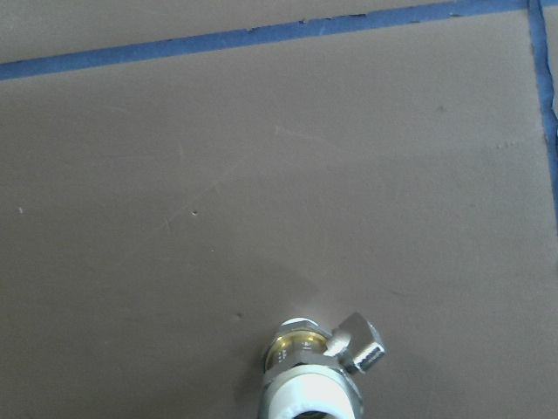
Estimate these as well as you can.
**Could you tell me how far apart pixel (170, 60) and pixel (204, 301) really are?**
The distance of pixel (170, 60) from pixel (204, 301) is about 0.141 metres.

**Guess how far pixel (457, 246) is from the lens.**
The distance from the camera to pixel (457, 246) is 0.236 metres.

**Along the viewing direction, how far away is pixel (318, 51)?**
From the viewpoint of this photo, pixel (318, 51) is 0.235 metres away.

**Pixel (506, 168) to pixel (457, 246), how far?**
Between pixel (506, 168) and pixel (457, 246), the distance is 0.054 metres.

**What's the distance between pixel (221, 224) and pixel (267, 155)?**
Pixel (221, 224) and pixel (267, 155) are 0.048 metres apart.

